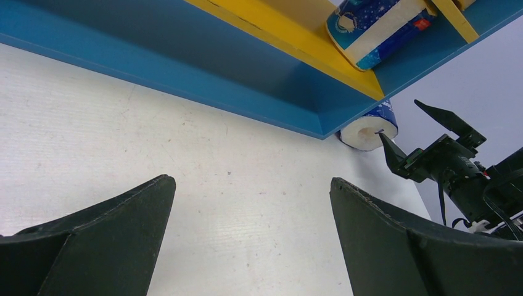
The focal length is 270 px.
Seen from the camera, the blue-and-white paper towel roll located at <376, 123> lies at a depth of 51.2 cm.
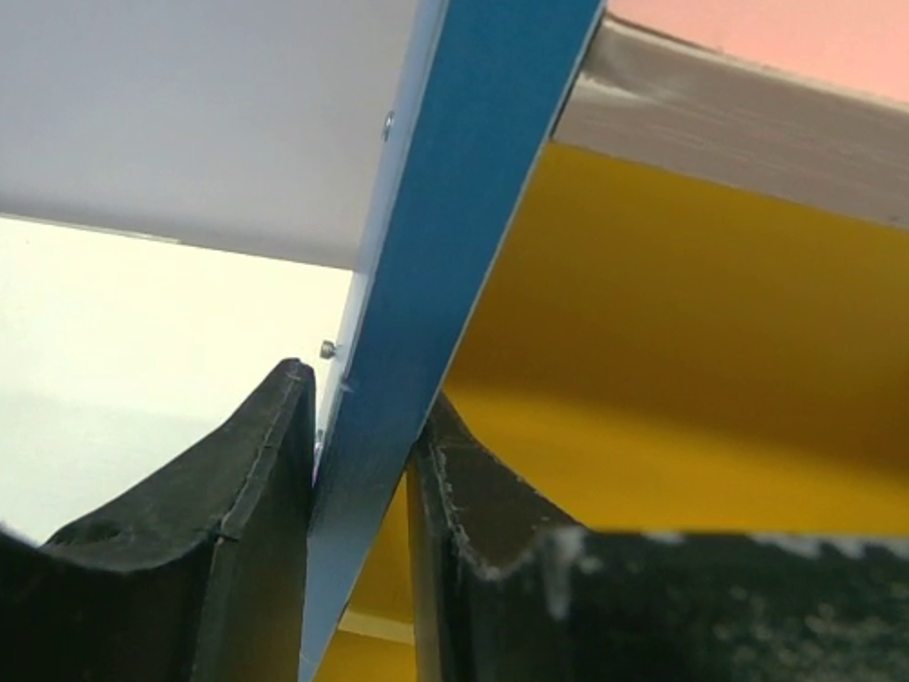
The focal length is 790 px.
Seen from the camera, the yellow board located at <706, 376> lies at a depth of 21.6 cm.
